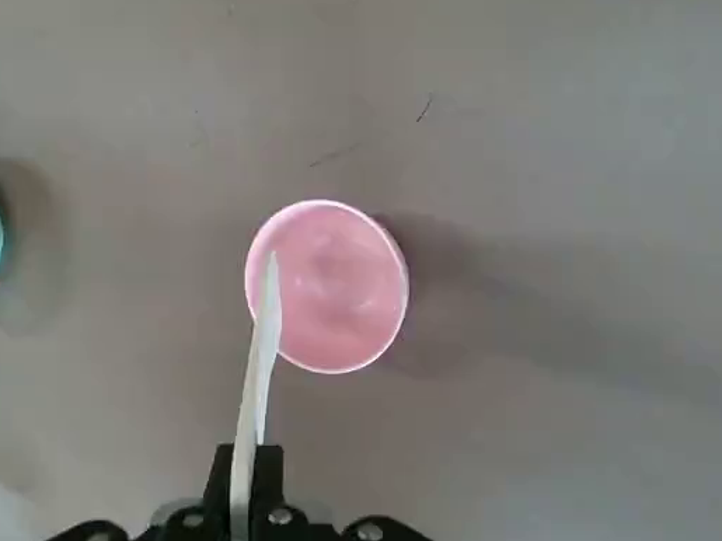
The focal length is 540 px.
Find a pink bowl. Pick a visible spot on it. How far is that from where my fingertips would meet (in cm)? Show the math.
Where the fingertips would meet: pixel (253, 465), depth: about 15.6 cm
Pink bowl: pixel (342, 266), depth: about 41.2 cm
Ahead = object depth - fingertip depth = 41.2 - 15.6 = 25.6 cm
Right of the fingertips: about 5.3 cm
Down from the fingertips: about -6.1 cm
Distance = sqrt(ahead^2 + right^2 + down^2) = sqrt(25.6^2 + 5.3^2 + (-6.1)^2) = 26.8 cm
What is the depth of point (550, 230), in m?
0.349
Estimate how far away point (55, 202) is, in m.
0.570
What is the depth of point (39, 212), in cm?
58.5
